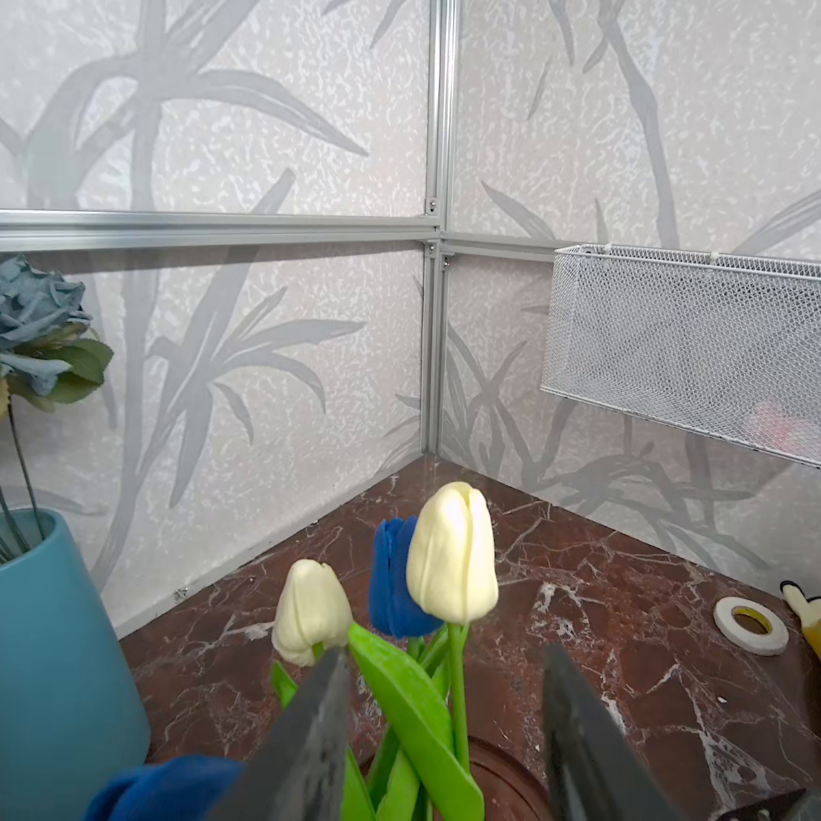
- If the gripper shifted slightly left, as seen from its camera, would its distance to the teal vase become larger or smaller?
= smaller
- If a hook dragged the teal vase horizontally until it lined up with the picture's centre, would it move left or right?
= right
